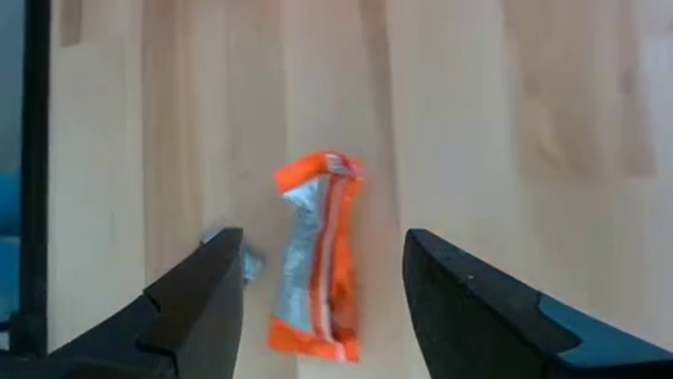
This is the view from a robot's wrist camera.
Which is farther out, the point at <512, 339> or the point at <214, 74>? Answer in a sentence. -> The farther one is the point at <214, 74>.
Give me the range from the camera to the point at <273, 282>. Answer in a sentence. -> It's 21.7 cm away.
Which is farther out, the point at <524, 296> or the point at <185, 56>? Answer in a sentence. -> The point at <185, 56> is farther.
